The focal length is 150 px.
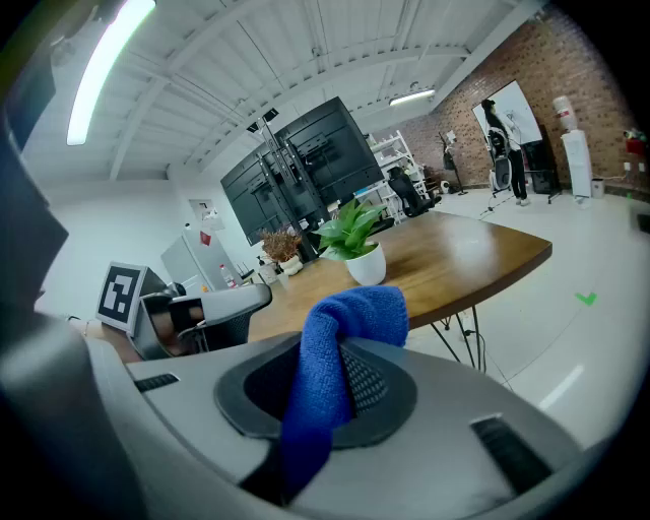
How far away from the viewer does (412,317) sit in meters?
0.21

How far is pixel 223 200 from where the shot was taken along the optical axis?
2353 mm

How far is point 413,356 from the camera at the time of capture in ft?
0.22

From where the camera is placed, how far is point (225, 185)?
113.7 cm

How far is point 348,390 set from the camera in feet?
0.26

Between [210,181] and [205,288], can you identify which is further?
[210,181]

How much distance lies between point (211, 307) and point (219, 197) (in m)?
2.97

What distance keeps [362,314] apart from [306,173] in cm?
95.7

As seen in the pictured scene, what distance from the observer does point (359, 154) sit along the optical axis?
868 millimetres

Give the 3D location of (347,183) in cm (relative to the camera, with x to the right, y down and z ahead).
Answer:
(15.6, -48.7, 92.1)

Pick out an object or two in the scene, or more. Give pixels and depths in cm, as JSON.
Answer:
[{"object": "cloth", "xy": [355, 315], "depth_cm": 10.7}]

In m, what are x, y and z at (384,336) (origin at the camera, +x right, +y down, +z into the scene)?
(0.048, 0.061, 0.108)

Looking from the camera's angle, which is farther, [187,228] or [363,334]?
[187,228]

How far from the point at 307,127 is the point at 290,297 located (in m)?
1.08

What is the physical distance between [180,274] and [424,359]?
199.6 cm

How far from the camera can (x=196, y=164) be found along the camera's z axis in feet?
6.29

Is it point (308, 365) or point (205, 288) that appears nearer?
point (308, 365)

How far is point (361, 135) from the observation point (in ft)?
2.71
